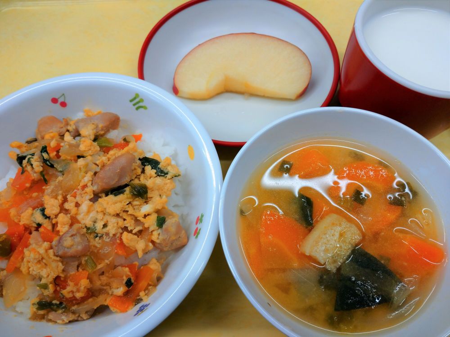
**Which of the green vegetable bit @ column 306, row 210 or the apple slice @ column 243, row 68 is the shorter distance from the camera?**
the green vegetable bit

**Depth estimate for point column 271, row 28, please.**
~0.262 meters

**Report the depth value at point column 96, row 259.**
~0.183 meters

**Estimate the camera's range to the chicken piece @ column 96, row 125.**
~0.205 meters

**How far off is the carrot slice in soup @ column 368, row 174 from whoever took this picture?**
~0.185 meters

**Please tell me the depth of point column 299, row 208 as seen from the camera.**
~0.180 meters

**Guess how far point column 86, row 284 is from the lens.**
~0.177 meters

